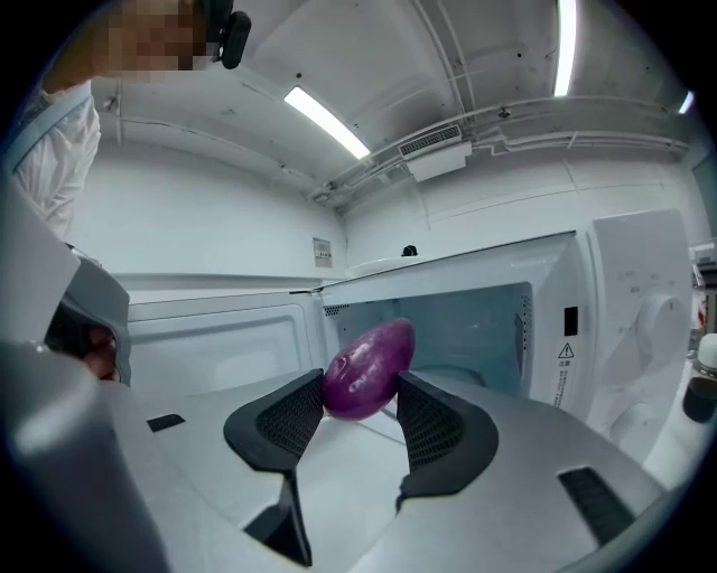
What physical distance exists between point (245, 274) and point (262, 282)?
0.913 ft

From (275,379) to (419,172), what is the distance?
118.64 inches

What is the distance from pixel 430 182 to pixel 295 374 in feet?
10.81

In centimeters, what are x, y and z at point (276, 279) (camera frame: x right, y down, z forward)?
(-122.1, -12.1, 233.4)

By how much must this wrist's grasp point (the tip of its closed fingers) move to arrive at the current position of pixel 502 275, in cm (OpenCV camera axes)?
(11.8, -6.2, 0.2)

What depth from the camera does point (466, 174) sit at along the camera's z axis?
2.20 m

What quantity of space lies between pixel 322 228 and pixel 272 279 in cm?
138.2

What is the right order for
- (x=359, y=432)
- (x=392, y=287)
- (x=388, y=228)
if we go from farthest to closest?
(x=388, y=228), (x=359, y=432), (x=392, y=287)

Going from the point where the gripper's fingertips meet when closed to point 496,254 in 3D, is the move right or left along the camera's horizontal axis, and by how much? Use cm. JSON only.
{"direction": "right", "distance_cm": 11.4}

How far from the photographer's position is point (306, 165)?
2.34 m

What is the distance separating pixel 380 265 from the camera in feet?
0.71

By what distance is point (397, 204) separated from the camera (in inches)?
113.37

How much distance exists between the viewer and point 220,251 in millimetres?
1676

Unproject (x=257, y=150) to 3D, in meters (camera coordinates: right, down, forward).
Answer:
(-1.334, -1.789, 1.646)

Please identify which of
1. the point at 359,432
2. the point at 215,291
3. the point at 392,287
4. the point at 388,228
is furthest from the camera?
the point at 388,228

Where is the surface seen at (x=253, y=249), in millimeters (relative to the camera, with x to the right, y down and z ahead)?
(-1417, -517, 2028)

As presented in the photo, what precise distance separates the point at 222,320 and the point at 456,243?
9.444 ft

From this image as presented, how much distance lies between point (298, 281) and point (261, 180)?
1.71 meters

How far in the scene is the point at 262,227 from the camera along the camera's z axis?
2.15 metres

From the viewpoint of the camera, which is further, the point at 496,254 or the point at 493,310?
the point at 493,310

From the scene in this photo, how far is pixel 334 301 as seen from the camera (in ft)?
0.86

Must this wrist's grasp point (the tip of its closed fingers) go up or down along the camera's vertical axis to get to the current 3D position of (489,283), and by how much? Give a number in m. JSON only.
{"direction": "up", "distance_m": 0.056}

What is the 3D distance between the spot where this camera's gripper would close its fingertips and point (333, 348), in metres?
0.20

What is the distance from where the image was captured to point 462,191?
2276 mm

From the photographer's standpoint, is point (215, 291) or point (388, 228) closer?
point (215, 291)

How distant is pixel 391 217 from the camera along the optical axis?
2962 millimetres

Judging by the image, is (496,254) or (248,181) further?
(248,181)
